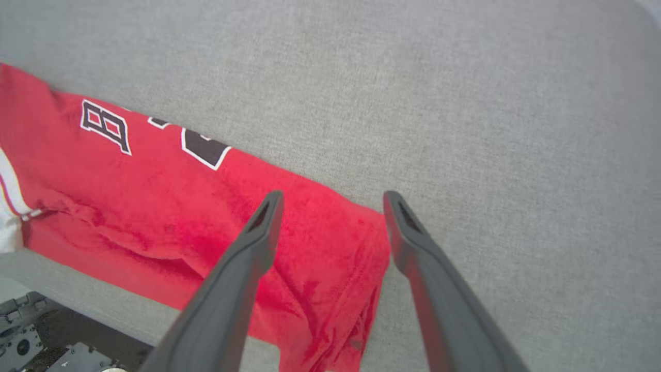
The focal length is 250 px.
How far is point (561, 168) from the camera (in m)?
0.204
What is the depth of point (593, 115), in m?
0.219
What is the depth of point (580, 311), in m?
0.178
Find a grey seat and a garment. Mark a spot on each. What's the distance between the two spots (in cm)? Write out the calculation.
Grey seat: pixel (471, 104), depth ≈ 22.1 cm
Garment: pixel (134, 194), depth ≈ 20.5 cm
Difference in the image plane ≈ 29.6 cm
Depth difference = 22.1 - 20.5 = 1.6 cm
Straight-line distance = √(difference in the image plane² + depth difference²) = √(29.6² + 1.6²) = 29.6 cm
